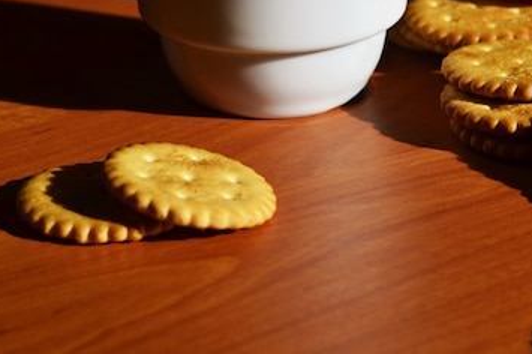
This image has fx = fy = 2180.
Input: How long would the stack of cracker at pixel (146, 194) be if I held it up to a ruler? Round it.
Output: 7 centimeters
Input: How far is the stack of cracker at pixel (146, 194) from where the picture was taken? Round it.
Output: 56 centimeters
